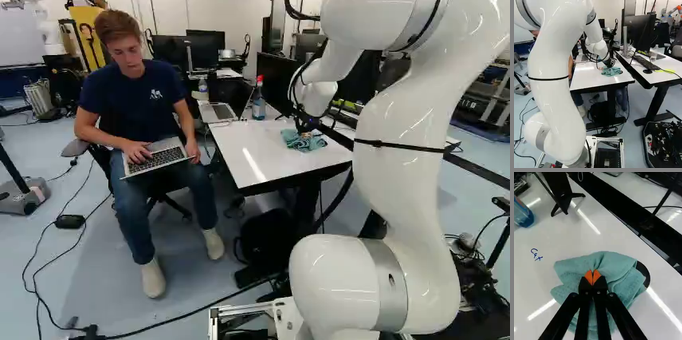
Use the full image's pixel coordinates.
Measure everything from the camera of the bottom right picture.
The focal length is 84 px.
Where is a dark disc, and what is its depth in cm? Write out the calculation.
Location: (645, 269)
Endpoints: (637, 261), (649, 284)
Apparent size = sqrt((649 - 637)^2 + (284 - 261)^2) = 26 px
Real size: about 6.4 cm
Depth = focal length * real size / apparent size = 84 * 6.4 / 26 = 20.7 cm
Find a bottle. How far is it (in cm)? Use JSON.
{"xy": [524, 217], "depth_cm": 28.6}
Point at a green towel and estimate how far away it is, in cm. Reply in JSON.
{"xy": [613, 265], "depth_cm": 19.1}
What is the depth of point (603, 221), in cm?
28.1
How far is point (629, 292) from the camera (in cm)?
16.9
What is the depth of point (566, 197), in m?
0.237
